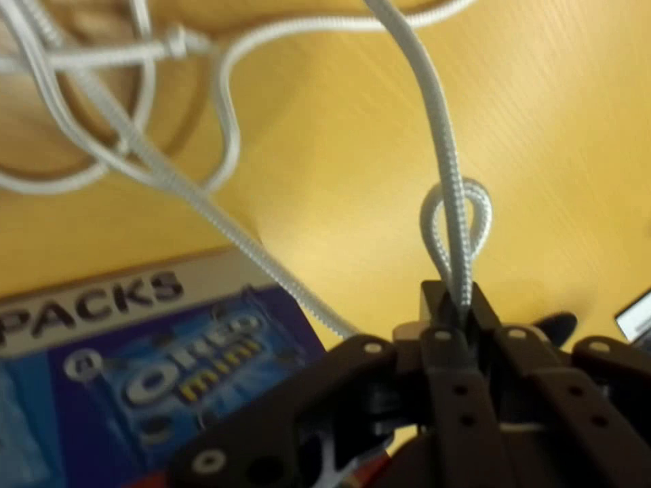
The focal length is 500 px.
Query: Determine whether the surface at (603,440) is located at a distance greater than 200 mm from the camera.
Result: No.
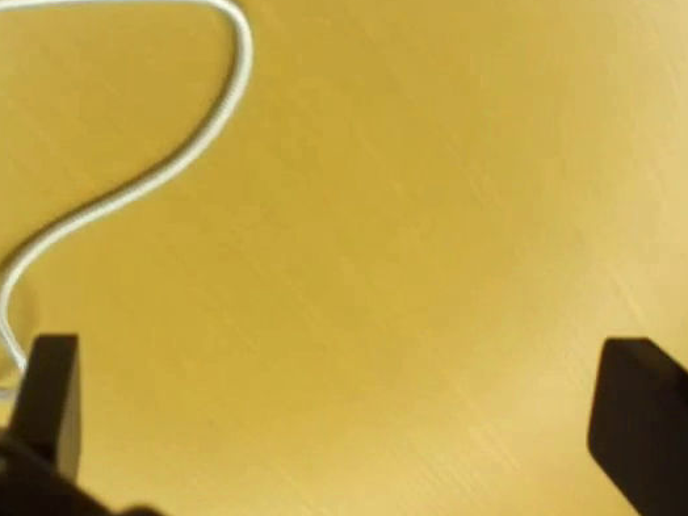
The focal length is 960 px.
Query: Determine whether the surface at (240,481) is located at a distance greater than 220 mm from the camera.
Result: Yes.
